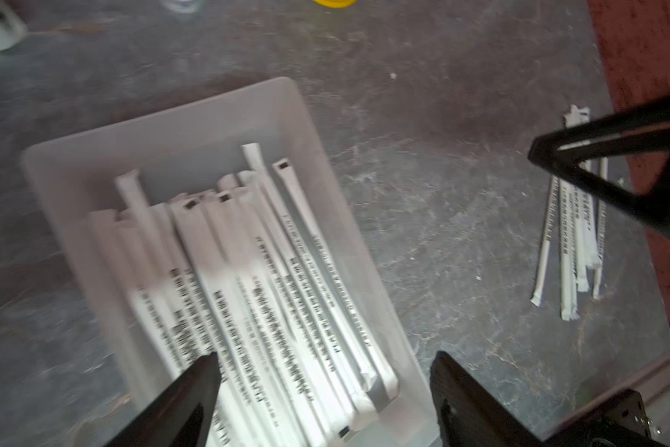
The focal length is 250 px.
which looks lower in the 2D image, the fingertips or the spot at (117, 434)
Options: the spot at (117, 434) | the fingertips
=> the spot at (117, 434)
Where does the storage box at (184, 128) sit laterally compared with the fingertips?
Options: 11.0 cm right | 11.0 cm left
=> 11.0 cm left
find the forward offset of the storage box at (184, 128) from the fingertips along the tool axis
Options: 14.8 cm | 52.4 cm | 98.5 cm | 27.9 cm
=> 14.8 cm
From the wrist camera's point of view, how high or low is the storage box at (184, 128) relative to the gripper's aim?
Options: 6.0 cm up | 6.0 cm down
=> 6.0 cm up
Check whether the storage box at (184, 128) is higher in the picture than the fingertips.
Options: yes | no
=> yes
